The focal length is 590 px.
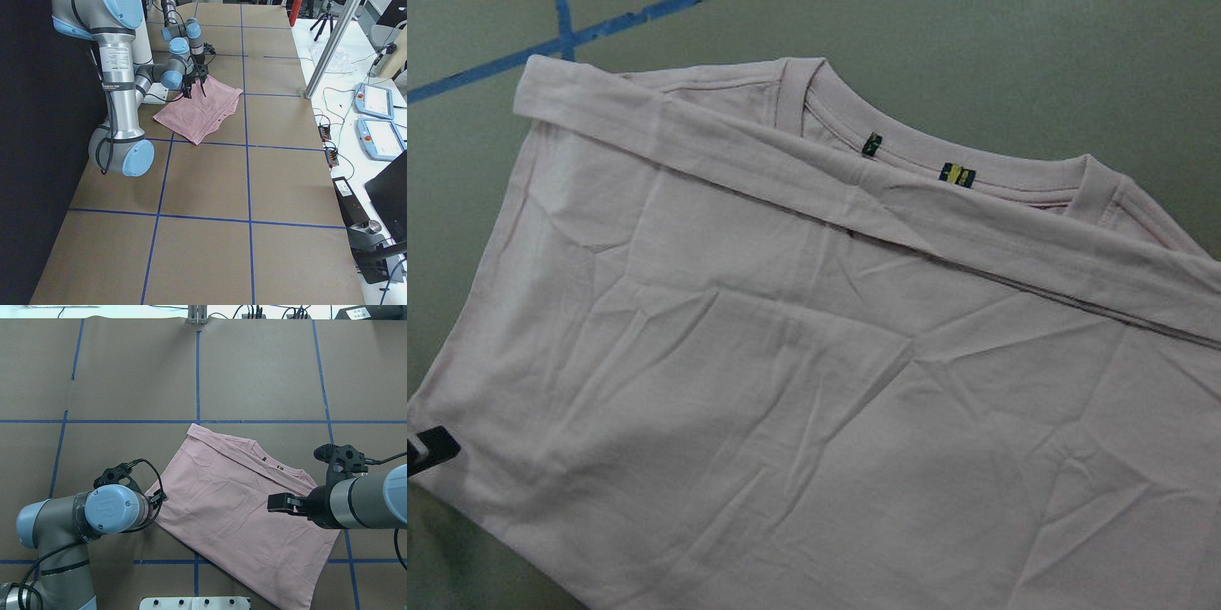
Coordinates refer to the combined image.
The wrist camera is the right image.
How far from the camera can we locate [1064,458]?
29.1 centimetres

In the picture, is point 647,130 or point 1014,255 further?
point 647,130

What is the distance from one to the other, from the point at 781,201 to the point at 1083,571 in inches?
9.72

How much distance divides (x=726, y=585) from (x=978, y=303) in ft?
0.70

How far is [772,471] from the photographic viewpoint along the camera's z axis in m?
0.33

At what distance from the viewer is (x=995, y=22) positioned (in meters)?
0.31

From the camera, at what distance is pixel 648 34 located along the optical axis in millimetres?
370

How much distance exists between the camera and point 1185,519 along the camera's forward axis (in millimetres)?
274

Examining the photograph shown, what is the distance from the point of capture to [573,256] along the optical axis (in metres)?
0.38

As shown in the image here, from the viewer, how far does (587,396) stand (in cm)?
36.9

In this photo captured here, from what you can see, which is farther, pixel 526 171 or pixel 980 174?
pixel 526 171

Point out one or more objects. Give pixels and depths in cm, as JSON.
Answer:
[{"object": "collar", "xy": [966, 177], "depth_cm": 31.2}]

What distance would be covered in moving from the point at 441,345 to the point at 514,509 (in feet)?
0.41

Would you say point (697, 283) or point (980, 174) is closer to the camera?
point (980, 174)

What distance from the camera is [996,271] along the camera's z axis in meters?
0.30

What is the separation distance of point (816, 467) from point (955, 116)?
0.21 m

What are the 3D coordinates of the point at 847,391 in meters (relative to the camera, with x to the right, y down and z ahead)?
(0.018, 0.049, 0.323)

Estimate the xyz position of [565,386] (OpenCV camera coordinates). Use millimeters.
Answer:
(-159, 53, 373)
